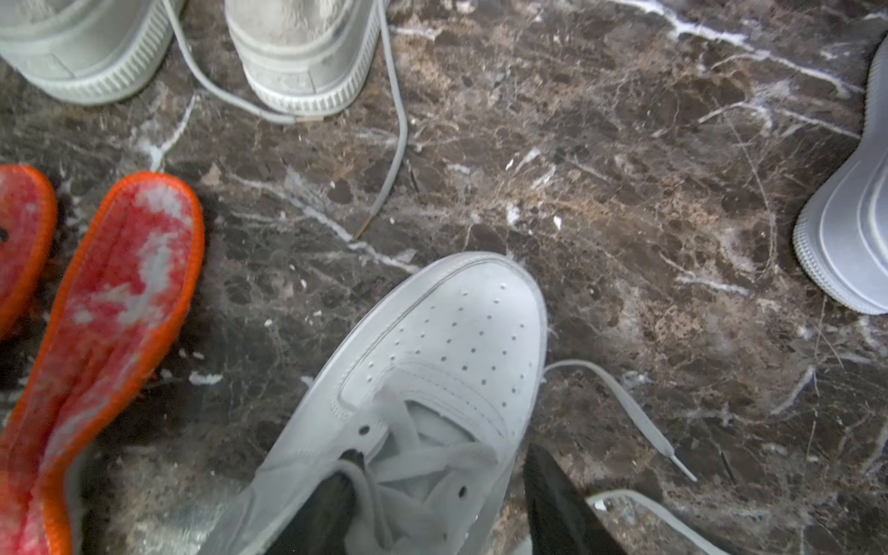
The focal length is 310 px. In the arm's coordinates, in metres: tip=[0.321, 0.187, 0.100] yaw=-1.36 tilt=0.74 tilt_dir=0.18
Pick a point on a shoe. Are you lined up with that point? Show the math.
Shoe: at (421, 396)
Going straight down, the gripper lands at: (435, 424)
Gap right in the picture ~ -0.008 m
Gap up in the picture ~ 0.017 m
Picture right, in the arm's axes = (cos(yaw), sin(yaw)) = (cos(-1.36), sin(-1.36)) = (0.209, -0.978)
Picture up, in the arm's axes = (-sin(yaw), cos(yaw)) = (0.978, 0.209)
Move = gap right * picture right + gap up * picture up = -0.008 * (0.209, -0.978) + 0.017 * (0.978, 0.209) = (0.015, 0.011) m
Goal = tip + move = (0.321, 0.187) + (0.015, 0.011) = (0.336, 0.198) m
Distance to move = sqrt(0.015**2 + 0.011**2) = 0.019 m
Lined up (within 0.02 m)? 0.019 < 0.02, so yes
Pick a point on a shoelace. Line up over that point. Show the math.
Shoelace: at (279, 118)
Going straight down, the gripper lands at: (435, 424)
Gap right in the picture ~ -0.108 m
Gap up in the picture ~ 0.179 m
Picture right, in the arm's axes = (cos(yaw), sin(yaw)) = (cos(-1.36), sin(-1.36)) = (0.209, -0.978)
Picture up, in the arm's axes = (-sin(yaw), cos(yaw)) = (0.978, 0.209)
Move = gap right * picture right + gap up * picture up = -0.108 * (0.209, -0.978) + 0.179 * (0.978, 0.209) = (0.152, 0.143) m
Goal = tip + move = (0.321, 0.187) + (0.152, 0.143) = (0.473, 0.330) m
Distance to move = sqrt(0.152**2 + 0.143**2) = 0.209 m
Lined up to begin with (within 0.02 m)? 0.209 >= 0.02, so no
